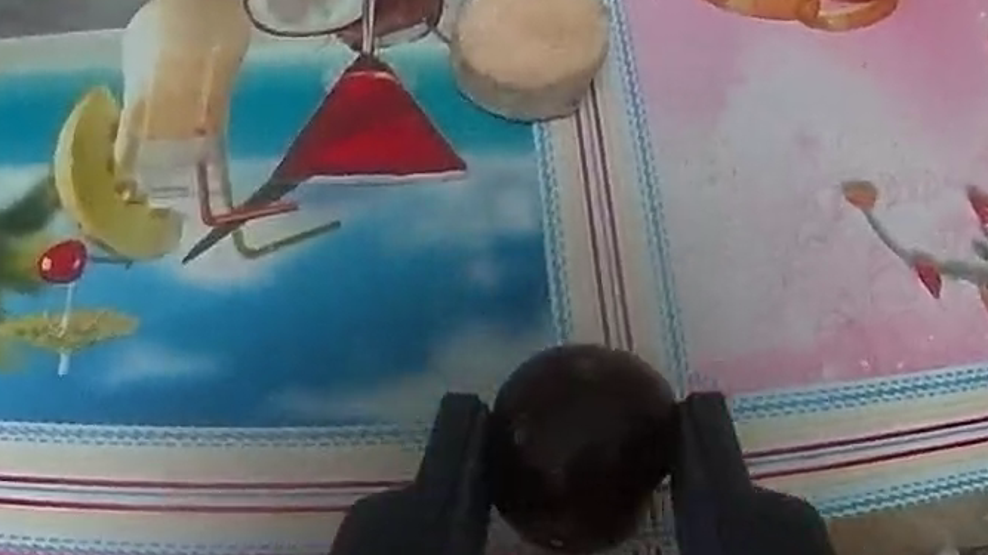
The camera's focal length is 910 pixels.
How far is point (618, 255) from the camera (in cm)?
16.2
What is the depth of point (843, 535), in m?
0.142
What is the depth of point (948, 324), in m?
0.166
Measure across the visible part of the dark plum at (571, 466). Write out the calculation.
True size ≈ 2.9 cm
Endpoints: (545, 548), (611, 348)
Size in pixels = √((611 - 545)² + (548 - 348)²) = 211 px
